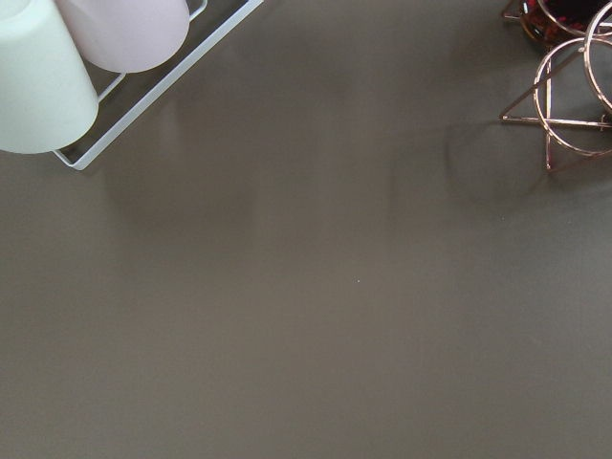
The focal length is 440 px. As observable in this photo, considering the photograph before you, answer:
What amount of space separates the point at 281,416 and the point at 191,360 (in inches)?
3.34

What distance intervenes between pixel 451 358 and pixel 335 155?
0.634 feet

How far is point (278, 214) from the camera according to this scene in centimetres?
36.9

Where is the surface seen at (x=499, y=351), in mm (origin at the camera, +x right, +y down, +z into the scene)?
(159, 98, 367)

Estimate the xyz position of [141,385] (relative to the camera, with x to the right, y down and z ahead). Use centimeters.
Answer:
(-13.2, 12.3, 35.5)

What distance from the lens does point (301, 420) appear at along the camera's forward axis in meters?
0.357

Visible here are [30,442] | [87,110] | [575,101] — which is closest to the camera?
[87,110]

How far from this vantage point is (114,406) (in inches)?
13.91

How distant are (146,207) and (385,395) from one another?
0.814 feet

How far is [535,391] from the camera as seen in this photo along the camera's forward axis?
365 millimetres

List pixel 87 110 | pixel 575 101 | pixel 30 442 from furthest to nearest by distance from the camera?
pixel 575 101 → pixel 30 442 → pixel 87 110

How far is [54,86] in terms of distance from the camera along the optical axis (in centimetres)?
25.4

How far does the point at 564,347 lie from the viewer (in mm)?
369

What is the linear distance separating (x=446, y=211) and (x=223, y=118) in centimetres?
20.3

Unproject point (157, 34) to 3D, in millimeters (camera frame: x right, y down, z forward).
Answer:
(-91, -121, 272)

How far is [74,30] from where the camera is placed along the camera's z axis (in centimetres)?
25.3

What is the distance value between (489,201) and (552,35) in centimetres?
15.2

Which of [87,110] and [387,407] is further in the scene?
[387,407]

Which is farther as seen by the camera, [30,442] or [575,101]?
[575,101]

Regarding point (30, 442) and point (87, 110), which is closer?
point (87, 110)

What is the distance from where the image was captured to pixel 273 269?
366 mm

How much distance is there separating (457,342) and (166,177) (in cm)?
27.6

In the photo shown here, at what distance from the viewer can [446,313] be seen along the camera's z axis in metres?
0.367
